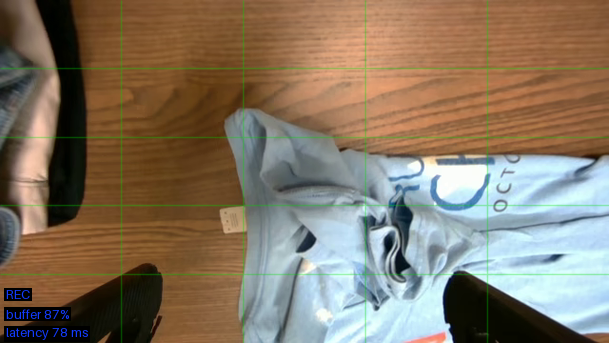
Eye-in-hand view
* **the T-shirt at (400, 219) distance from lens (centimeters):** 29.0
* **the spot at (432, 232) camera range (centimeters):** 28.5
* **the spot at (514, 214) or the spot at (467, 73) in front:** spot at (467, 73)
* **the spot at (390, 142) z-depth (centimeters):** 28.6
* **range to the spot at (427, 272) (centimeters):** 27.2
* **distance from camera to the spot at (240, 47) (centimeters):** 25.6
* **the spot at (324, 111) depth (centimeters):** 27.4
